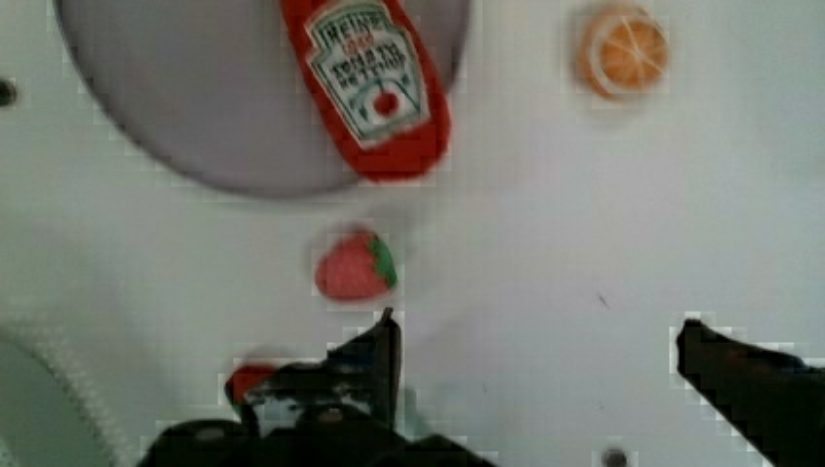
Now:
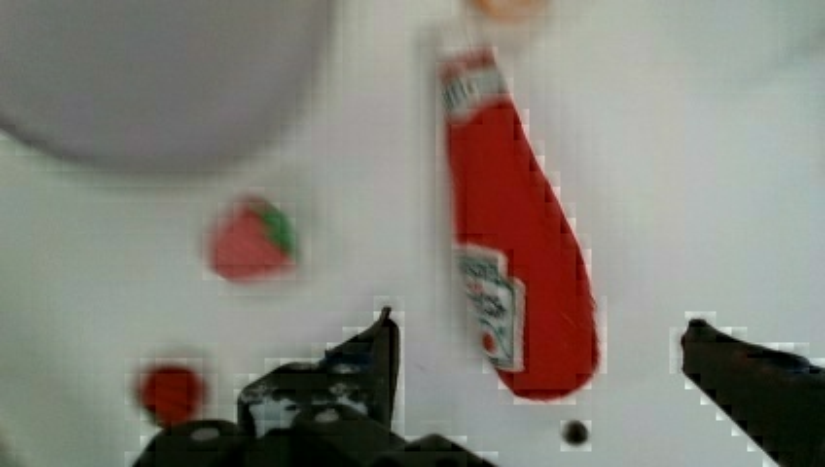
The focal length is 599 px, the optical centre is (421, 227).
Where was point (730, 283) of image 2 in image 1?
[587, 240]
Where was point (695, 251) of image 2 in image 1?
[558, 209]
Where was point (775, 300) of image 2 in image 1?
[627, 259]
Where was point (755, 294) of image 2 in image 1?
[610, 252]
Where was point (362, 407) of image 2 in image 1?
on the gripper
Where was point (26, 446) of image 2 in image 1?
out of view
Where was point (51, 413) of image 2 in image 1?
out of view
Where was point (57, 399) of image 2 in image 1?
out of view
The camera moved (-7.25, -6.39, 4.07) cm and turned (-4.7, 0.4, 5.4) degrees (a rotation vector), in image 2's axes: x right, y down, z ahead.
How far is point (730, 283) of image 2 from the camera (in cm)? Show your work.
Match in image 1: (587, 240)
Lens distortion: small
Without the rotation = (587, 240) rotated by (4.7, -0.4, -5.4) degrees = (581, 175)
Shift in x = 581 − 730 = -149 px
Pixels from centre = 581 − 421 = 160 px
Depth = (focal length × move right − pixels from centre × move ahead) / shift = (599 × (-7.25) − 160 × 4.07) / (-149) = (-4342.75 − 651.2) / (-149) = -4993.95 / (-149) = 33.5 cm
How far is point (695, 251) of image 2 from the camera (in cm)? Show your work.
Match in image 1: (558, 209)
Lens distortion: small
Without the rotation = (558, 209) rotated by (4.7, -0.4, -5.4) degrees = (550, 147)
Shift in x = 550 − 695 = -145 px
Pixels from centre = 550 − 421 = 129 px
Depth = (focal length × move right − pixels from centre × move ahead) / shift = (599 × (-7.25) − 129 × 4.07) / (-145) = (-4342.75 − 525.03) / (-145) = -4867.78 / (-145) = 33.6 cm
